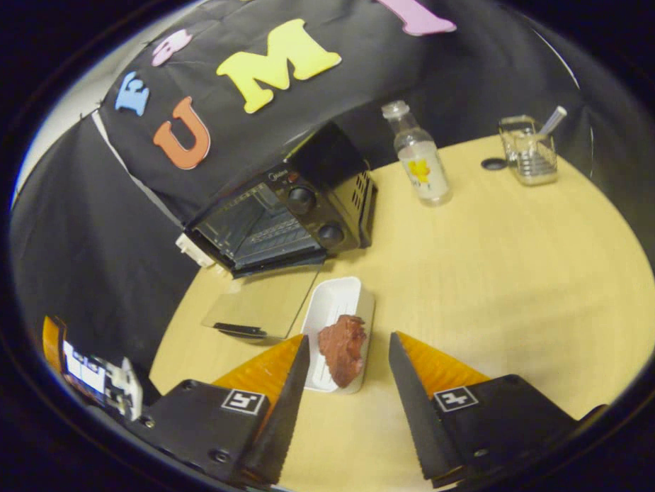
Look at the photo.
Q1. What distance is there between the white tray at pixel (333, 303) and the round wooden table at pixel (527, 272), in centimetres? Return JSON.
A1. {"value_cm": 26.1}

Q2. Does the white tray at pixel (333, 303) or the round wooden table at pixel (527, 272) sit farther from the camera? Return JSON.
A2. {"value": "white tray"}

Q3. How far is the spot at (231, 220) away from the spot at (416, 118), in centimetres? Return JSON.
A3. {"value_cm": 58.9}

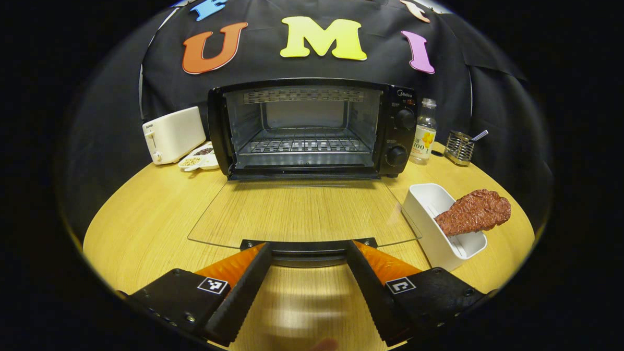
Q4. What distance is there between the white dish at pixel (439, 230) and the spot at (258, 227), in centimetres? Return JSON.
A4. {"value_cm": 21.7}

Q5. Does the spot at (199, 238) or the white dish at pixel (439, 230) sit farther from the camera? Return JSON.
A5. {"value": "spot at (199, 238)"}

Q6. How far is the spot at (230, 254) away from the spot at (231, 213), in centimetres? Return JSON.
A6. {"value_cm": 8.2}

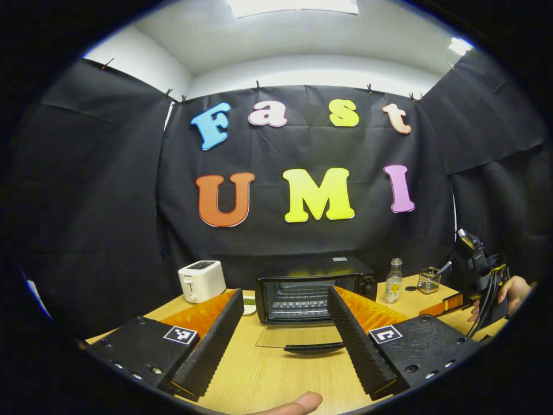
Q7. What distance is there between the oven at pixel (310, 291) and the toaster at pixel (202, 280), in centimetres? Return JSON.
A7. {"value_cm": 40.1}

Q8. Does the spot at (201, 180) or the spot at (264, 295) sit farther from the camera? Return JSON.
A8. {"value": "spot at (201, 180)"}

Q9. How far is the bottle at pixel (393, 280) away from the spot at (413, 113), in centimetres? Return JSON.
A9. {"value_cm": 116.3}

